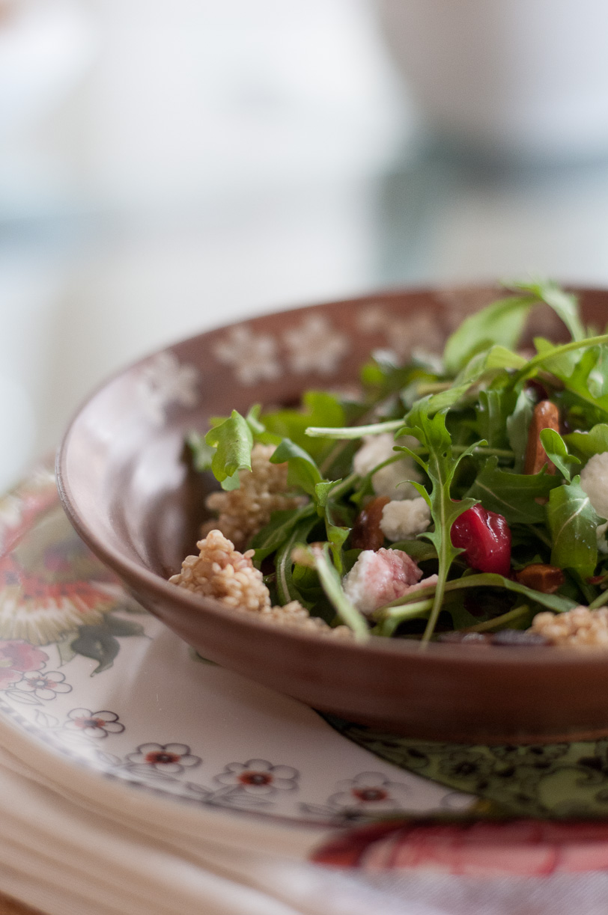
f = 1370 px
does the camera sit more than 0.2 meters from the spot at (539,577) Yes.
